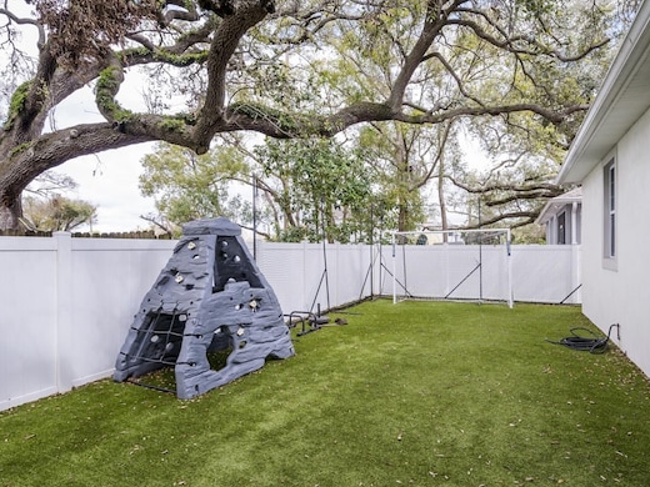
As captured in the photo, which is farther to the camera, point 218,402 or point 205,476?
point 218,402

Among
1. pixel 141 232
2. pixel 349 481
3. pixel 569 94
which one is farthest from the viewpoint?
pixel 569 94

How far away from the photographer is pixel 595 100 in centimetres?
408

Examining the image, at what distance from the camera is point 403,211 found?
1569cm

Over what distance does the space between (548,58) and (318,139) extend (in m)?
5.05

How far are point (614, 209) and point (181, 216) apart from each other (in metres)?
14.4

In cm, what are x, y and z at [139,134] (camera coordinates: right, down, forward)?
(-304, -179, 697)

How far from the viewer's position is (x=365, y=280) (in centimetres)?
1045

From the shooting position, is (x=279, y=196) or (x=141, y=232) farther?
(x=279, y=196)

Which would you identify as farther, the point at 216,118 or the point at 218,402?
the point at 216,118

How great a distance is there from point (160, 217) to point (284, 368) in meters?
14.5

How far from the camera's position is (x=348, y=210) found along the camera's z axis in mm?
13273

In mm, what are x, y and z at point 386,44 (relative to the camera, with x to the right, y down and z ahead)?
(1144, -3662, 7678)

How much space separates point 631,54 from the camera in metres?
2.97

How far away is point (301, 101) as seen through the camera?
6.48 metres

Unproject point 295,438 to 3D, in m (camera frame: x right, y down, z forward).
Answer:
(-0.20, 1.32, 2.80)

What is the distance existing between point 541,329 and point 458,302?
329cm

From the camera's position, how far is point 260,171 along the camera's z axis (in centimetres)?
1730

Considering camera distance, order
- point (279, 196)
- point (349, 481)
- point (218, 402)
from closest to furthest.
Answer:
point (349, 481) < point (218, 402) < point (279, 196)

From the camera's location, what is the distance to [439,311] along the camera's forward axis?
331 inches

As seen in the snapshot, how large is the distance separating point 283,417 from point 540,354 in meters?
3.40

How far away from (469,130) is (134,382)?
14538 millimetres

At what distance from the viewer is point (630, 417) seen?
3.03 m
